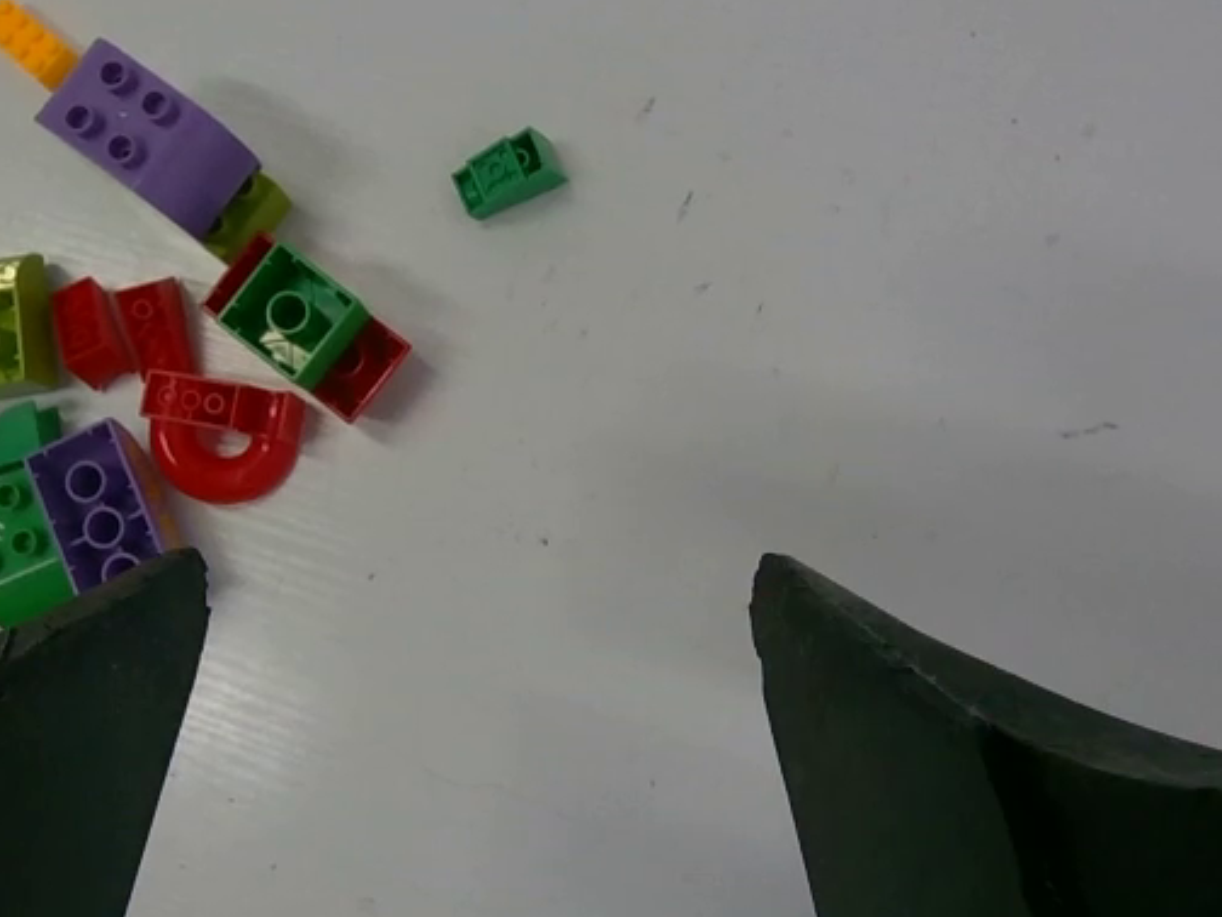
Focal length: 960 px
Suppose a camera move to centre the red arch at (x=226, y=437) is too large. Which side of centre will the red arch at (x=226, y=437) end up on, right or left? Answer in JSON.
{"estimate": "right"}
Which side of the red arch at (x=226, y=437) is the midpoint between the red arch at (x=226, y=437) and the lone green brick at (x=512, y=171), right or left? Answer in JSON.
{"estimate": "right"}
